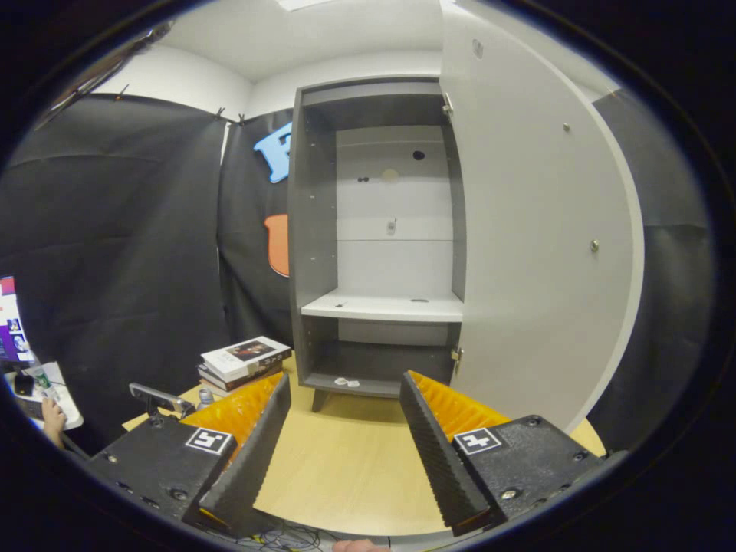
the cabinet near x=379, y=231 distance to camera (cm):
72.9
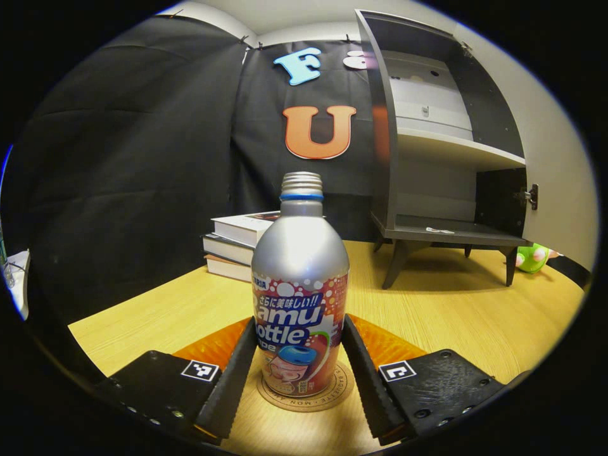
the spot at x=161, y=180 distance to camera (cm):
59.4
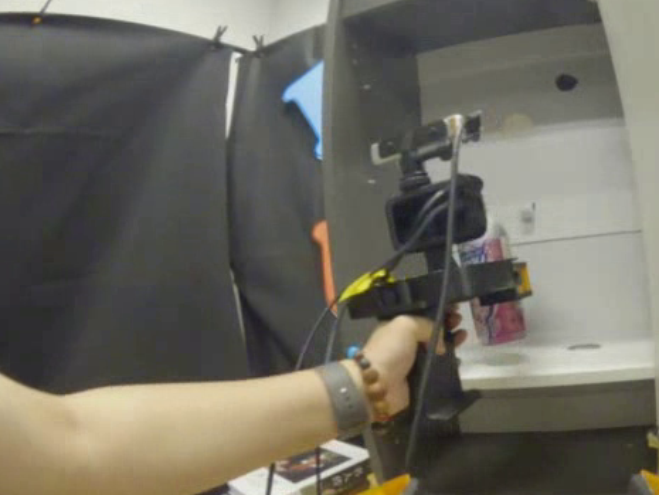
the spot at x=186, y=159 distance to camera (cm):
126.8
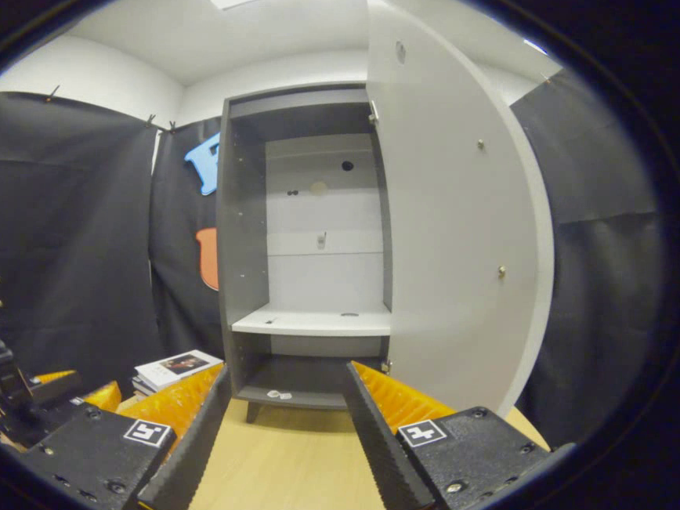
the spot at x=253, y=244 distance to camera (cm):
64.9
